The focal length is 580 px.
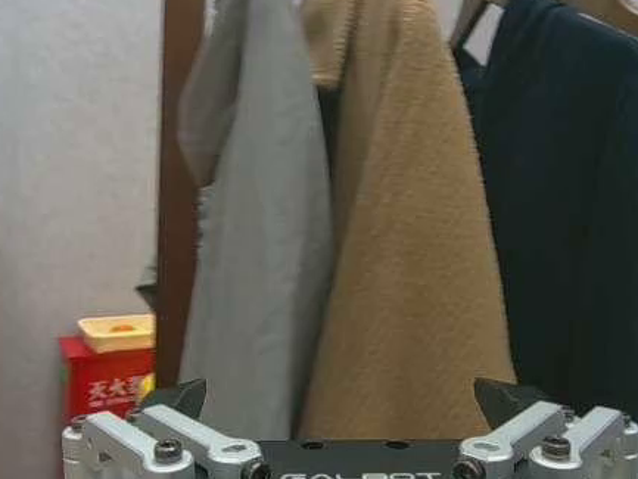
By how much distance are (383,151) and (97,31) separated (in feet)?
5.836

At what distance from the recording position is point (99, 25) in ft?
6.110

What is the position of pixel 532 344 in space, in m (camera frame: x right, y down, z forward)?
(0.172, 0.085, 0.465)

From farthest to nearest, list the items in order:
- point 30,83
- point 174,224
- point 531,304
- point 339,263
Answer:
point 30,83 > point 174,224 > point 531,304 > point 339,263

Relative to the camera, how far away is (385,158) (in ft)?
1.207

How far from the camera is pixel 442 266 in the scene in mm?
352

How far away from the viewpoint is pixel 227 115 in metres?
0.469

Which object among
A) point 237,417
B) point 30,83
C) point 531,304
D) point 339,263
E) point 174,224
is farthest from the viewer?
point 30,83

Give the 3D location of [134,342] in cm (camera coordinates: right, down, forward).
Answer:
(-58.1, 32.6, 180.9)

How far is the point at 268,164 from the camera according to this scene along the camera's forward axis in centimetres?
33.1

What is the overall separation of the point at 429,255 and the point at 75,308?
1779mm

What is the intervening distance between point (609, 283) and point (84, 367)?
5.422ft

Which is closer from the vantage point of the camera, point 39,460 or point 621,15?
point 621,15

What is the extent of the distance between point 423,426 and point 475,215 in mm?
133

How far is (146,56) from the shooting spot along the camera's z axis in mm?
1947

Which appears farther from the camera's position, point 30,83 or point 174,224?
point 30,83

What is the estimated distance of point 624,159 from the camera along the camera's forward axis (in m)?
0.393

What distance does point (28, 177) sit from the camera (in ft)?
5.871

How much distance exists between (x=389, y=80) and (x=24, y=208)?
171.0 centimetres

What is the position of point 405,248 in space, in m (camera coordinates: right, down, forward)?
(0.053, 0.006, 0.358)

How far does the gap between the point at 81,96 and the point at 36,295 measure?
0.652 meters

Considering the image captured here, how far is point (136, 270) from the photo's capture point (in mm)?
1979

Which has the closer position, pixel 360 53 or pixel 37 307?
pixel 360 53
